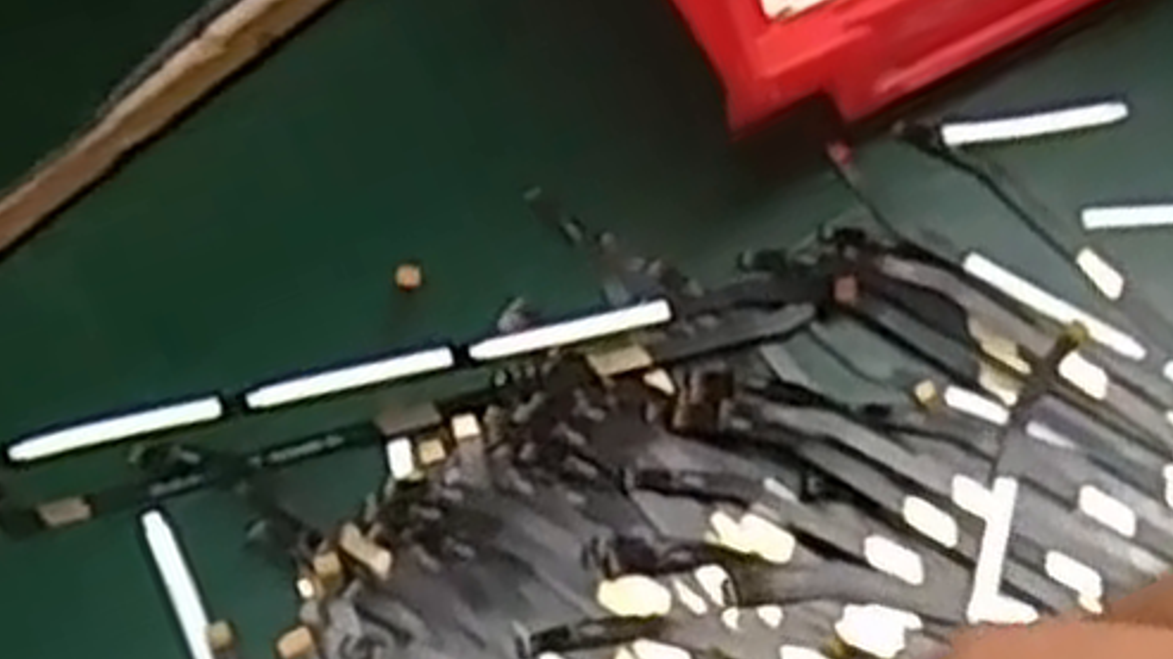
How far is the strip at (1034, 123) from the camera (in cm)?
31.4
